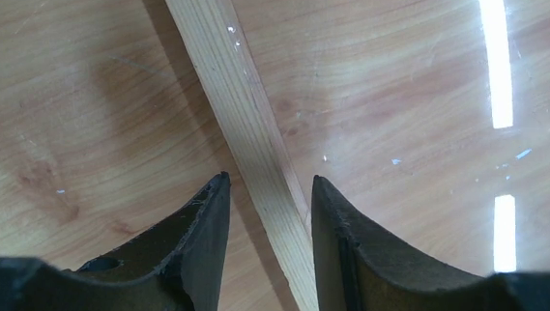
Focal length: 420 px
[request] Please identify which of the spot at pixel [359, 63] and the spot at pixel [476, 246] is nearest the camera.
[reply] the spot at pixel [359, 63]
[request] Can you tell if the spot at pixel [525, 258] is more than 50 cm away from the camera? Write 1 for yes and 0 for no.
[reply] 0
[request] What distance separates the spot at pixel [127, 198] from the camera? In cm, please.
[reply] 15.9 cm
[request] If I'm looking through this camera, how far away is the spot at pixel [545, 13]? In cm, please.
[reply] 17.9 cm
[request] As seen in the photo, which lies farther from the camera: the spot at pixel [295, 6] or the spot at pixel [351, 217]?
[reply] the spot at pixel [295, 6]
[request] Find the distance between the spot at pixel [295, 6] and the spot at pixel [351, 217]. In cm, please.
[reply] 8.4 cm
